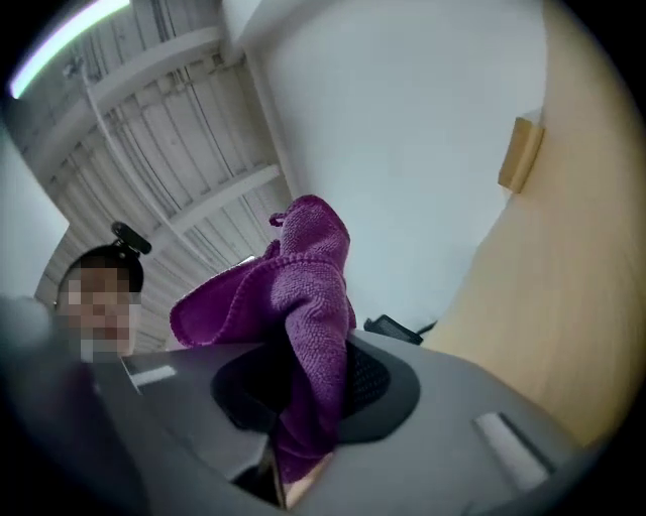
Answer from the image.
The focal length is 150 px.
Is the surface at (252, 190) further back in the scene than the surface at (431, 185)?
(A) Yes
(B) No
A

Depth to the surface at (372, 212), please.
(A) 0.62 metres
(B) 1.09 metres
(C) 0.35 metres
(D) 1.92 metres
B

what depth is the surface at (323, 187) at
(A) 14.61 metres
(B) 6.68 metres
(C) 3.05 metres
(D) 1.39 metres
D

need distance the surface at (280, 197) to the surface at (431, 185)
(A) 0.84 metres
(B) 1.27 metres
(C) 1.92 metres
C

